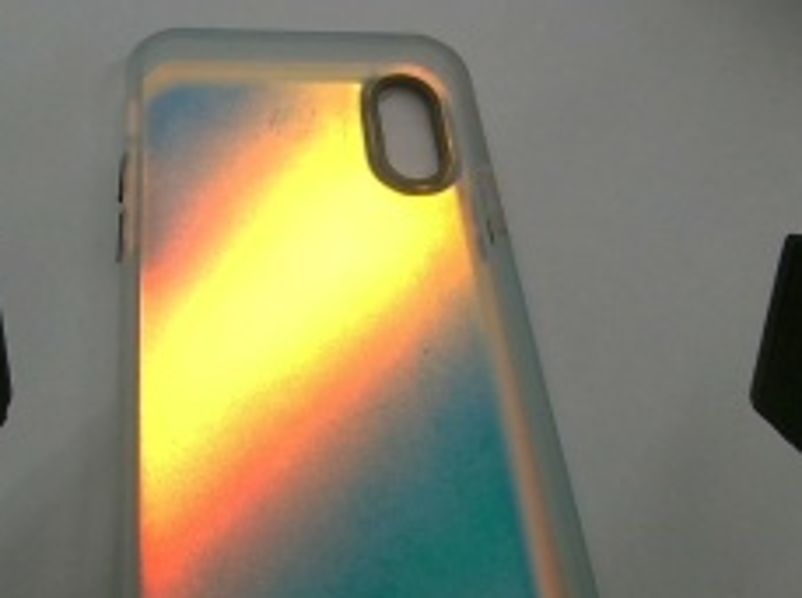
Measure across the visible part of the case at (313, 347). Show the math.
True span ~ 7.7 cm
Edges: (127, 347), (534, 347)
Span in the image = 534 - 127 = 407 px
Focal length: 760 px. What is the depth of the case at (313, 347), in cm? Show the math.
Distance = focal length * true span / span in the image = 760 * 7.7 / 407 = 14.4 cm
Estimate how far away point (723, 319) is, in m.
0.158
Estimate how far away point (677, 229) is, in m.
0.168
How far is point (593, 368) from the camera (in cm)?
14.7
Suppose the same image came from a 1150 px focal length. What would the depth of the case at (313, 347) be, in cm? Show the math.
Distance = focal length * true span / span in the image = 1150 * 7.7 / 407 = 21.8 cm
